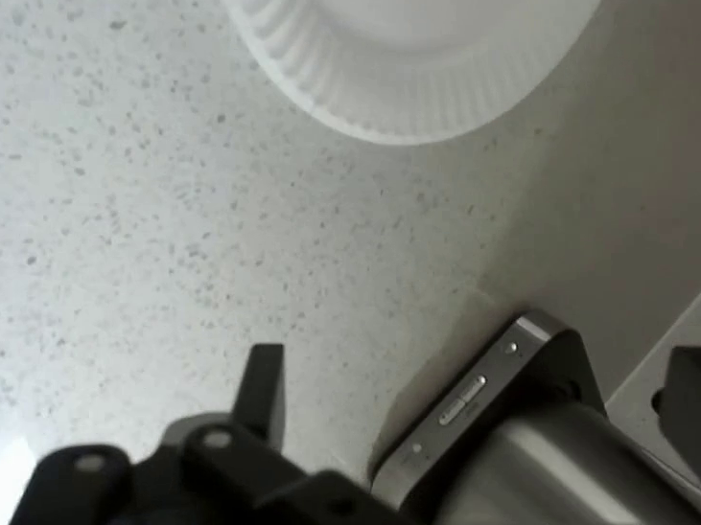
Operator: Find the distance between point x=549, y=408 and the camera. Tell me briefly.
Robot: 45.0 cm.
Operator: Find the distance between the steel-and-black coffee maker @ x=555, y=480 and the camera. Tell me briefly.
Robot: 41.4 cm.
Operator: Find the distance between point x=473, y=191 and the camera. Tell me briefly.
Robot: 36.8 cm.
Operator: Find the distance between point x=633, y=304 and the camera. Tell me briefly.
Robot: 58.2 cm.
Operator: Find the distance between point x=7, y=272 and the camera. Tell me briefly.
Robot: 22.9 cm.
